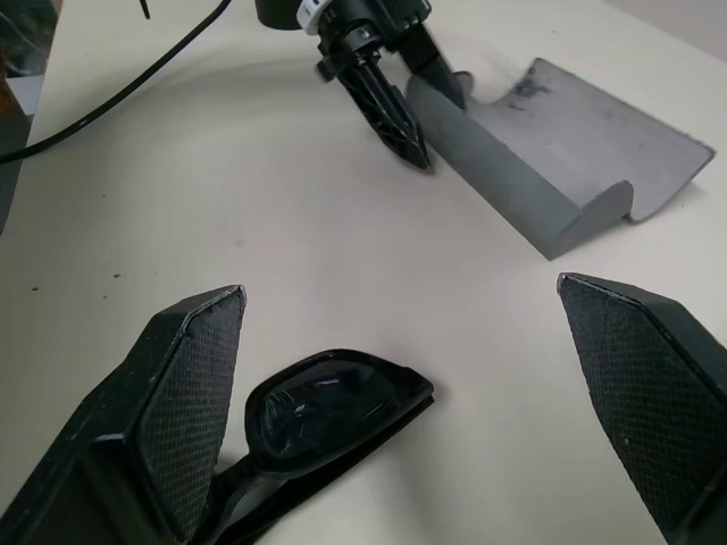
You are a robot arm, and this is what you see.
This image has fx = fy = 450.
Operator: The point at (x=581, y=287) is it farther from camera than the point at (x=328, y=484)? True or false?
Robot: false
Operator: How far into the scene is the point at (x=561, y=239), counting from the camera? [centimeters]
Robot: 23.1cm
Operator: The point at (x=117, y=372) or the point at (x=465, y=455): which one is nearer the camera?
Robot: the point at (x=117, y=372)
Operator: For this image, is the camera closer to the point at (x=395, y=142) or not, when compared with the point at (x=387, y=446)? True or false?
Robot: false
